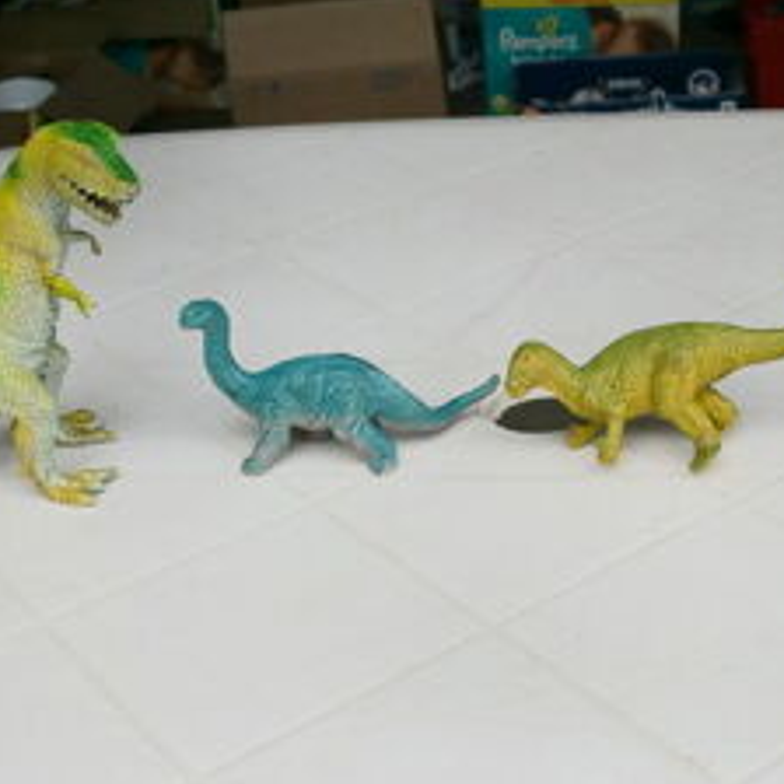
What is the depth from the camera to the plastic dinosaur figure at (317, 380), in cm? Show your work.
Edge pixels: (178, 311), (490, 396)
Physical size across the line of sight ≈ 17.1 cm
Size in pixels = √((490 − 178)² + (396 − 311)²) = 323 px
Focal length ≈ 1700 px
Depth = focal length × physical size / size in pixels = 1700 × 17.1 / 323 = 90.0 cm
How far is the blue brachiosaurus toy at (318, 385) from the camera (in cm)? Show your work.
Edge pixels: (178, 313), (488, 397)
Physical size across the line of sight ≈ 17.0 cm
Size in pixels = √((488 − 178)² + (397 − 313)²) = 321 px
Depth = focal length × physical size / size in pixels = 1700 × 17.0 / 321 = 90.0 cm
